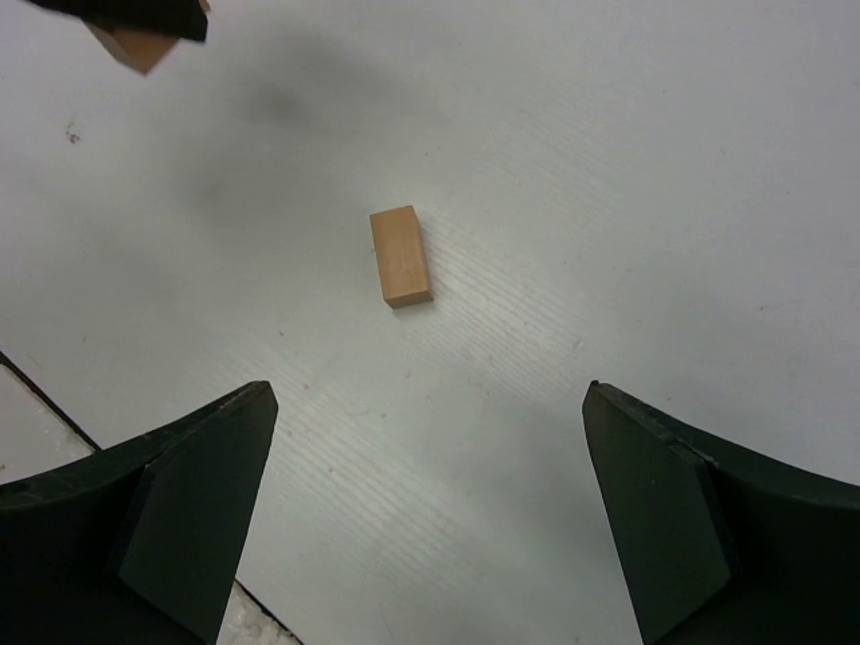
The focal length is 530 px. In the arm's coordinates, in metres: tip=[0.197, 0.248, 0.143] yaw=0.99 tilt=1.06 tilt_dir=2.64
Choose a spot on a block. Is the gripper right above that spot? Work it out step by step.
Block: at (405, 276)
Going straight down, the gripper lands at: (466, 411)
Error right in the image ≈ -0.029 m
Error up in the image ≈ 0.071 m
Image right, in the arm's axes = (cos(yaw), sin(yaw)) = (cos(0.99), sin(0.99)) = (0.549, 0.836)
Image up, in the arm's axes = (-sin(yaw), cos(yaw)) = (-0.836, 0.549)
Move = error right × image right + error up × image up = -0.029 × (0.549, 0.836) + 0.071 × (-0.836, 0.549) = (-0.075, 0.015) m
Goal = tip + move = (0.197, 0.248) + (-0.075, 0.015) = (0.122, 0.263) m
Distance to move = √((-0.075)² + 0.015²) = 0.076 m
Lined up (within 0.02 m)? 0.076 ≥ 0.02, so no
